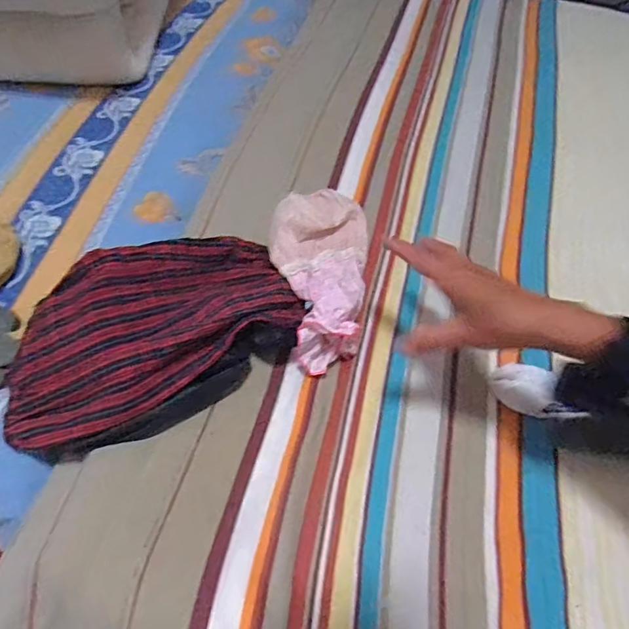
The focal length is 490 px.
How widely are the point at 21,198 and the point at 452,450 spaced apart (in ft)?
2.096

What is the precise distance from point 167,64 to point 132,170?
282mm

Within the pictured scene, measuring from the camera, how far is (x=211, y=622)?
381 millimetres

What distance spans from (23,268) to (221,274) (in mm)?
269

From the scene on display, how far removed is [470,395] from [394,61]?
595 millimetres

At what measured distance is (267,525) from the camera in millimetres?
436

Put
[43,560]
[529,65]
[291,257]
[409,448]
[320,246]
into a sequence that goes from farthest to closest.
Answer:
[529,65] → [320,246] → [291,257] → [409,448] → [43,560]

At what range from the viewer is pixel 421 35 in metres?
0.870

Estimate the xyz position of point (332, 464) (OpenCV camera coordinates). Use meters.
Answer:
(0.018, 0.147, 0.478)

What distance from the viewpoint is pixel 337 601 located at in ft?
1.345

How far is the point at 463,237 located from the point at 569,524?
343 mm

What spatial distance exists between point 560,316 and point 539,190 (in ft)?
1.243

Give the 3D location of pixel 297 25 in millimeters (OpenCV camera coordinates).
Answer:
(-32, -553, 932)

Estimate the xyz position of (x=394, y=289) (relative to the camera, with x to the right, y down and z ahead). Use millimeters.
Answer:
(94, -30, 573)

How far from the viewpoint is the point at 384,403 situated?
1.668 feet

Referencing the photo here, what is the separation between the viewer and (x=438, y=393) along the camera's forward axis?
51.0cm

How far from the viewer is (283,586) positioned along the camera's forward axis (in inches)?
16.16

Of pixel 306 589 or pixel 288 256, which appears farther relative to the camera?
pixel 288 256

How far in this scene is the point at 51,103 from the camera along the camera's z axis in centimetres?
78.5

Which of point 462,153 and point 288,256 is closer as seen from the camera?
point 288,256

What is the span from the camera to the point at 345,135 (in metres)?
0.716

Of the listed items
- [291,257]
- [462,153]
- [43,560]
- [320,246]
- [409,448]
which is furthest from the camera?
[462,153]
